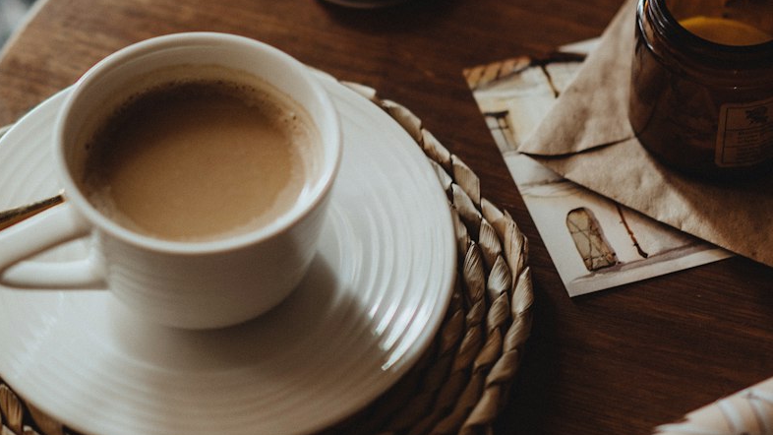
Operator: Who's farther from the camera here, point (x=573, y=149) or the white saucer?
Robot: Point (x=573, y=149), I'd say.
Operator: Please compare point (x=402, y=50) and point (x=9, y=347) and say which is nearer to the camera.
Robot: I'd say point (x=9, y=347).
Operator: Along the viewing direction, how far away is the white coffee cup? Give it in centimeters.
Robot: Its depth is about 50.2cm.
